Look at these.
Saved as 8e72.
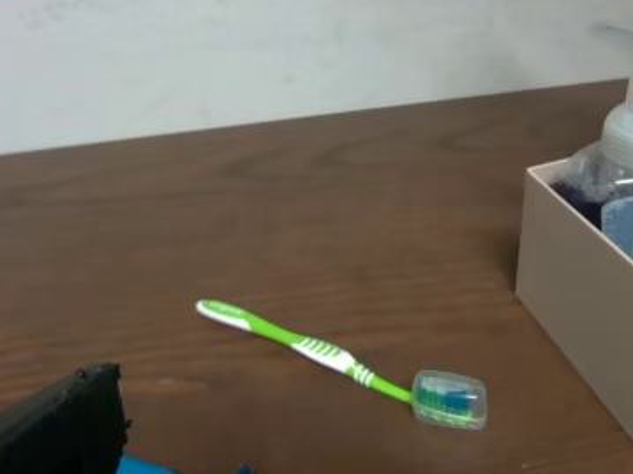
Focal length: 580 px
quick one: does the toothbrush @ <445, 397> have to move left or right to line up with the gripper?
Left
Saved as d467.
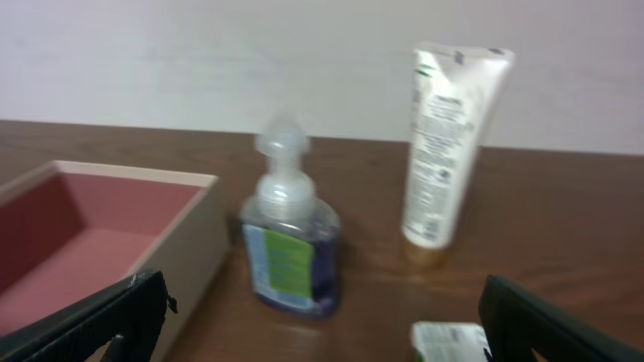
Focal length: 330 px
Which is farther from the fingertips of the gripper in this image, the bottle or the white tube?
The white tube
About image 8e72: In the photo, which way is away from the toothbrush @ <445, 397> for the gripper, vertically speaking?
Up
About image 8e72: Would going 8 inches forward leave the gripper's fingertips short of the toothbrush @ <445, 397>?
No
